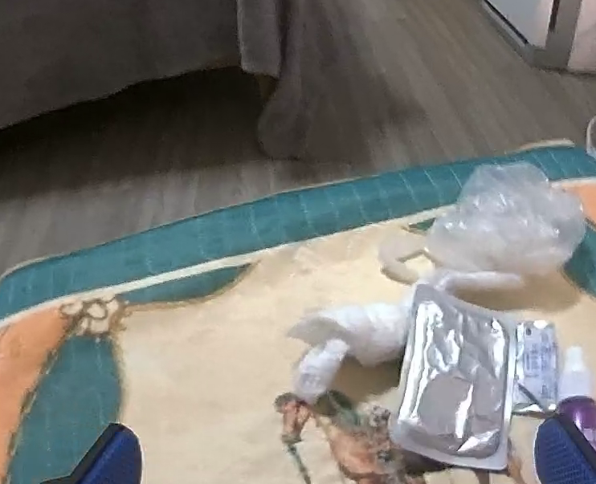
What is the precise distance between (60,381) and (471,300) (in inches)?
10.39

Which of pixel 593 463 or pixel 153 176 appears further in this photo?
pixel 153 176

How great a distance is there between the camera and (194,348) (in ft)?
0.961

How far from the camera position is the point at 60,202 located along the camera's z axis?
2.563 ft

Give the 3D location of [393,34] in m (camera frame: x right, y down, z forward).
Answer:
(0.223, -0.512, 1.118)

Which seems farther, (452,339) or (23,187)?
(23,187)

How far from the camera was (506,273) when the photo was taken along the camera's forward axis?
28.5 cm

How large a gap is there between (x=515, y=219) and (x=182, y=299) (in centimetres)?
21.5

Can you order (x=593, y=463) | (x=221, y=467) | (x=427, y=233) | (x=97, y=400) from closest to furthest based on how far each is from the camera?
(x=593, y=463), (x=221, y=467), (x=97, y=400), (x=427, y=233)

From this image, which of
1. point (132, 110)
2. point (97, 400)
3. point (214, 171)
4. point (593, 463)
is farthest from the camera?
point (132, 110)

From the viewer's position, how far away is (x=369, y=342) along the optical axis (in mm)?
257

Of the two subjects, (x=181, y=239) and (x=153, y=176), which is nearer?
(x=181, y=239)

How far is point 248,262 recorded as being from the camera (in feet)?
1.072

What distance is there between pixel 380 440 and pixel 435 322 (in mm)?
72

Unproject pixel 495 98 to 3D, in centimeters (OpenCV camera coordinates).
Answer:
(38.2, -29.1, 89.2)

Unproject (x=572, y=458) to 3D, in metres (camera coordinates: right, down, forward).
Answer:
(0.056, 0.044, 0.083)

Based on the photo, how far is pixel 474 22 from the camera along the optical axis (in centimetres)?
117.6

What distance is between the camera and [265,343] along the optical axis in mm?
293

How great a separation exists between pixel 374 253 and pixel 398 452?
0.134 meters

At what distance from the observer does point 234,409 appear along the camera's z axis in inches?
10.47

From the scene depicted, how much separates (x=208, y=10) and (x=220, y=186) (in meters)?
0.273

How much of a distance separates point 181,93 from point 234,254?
0.751m

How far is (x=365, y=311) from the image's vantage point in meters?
0.266
